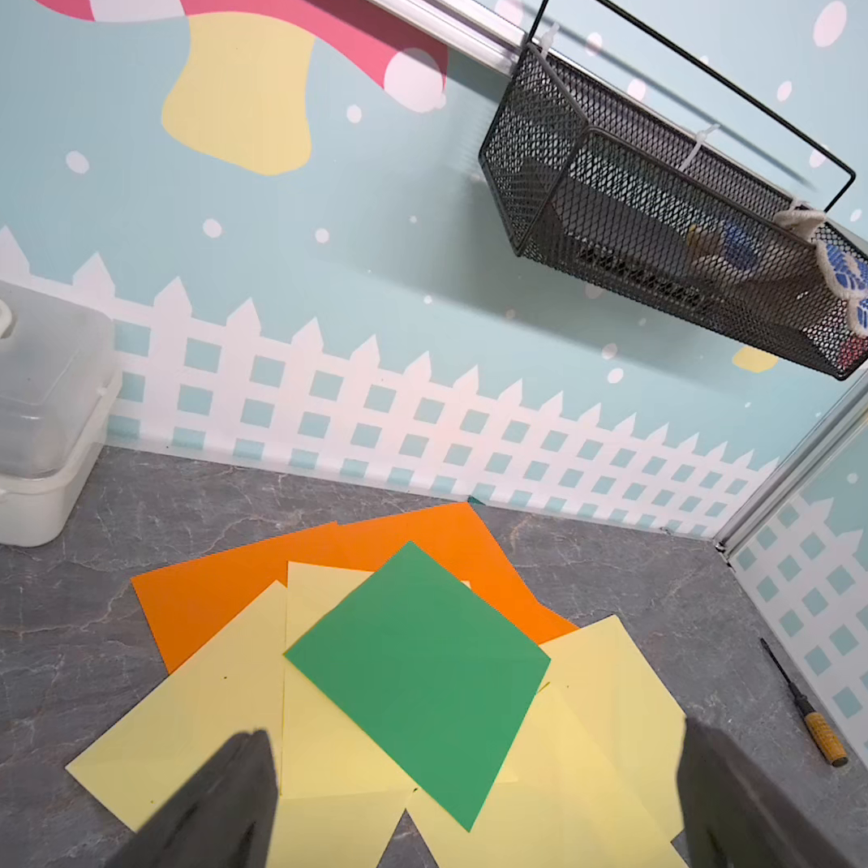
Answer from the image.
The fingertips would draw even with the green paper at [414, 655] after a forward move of 31cm.
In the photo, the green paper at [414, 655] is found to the left of the gripper.
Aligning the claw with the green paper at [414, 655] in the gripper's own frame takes 5cm left and 29cm down.
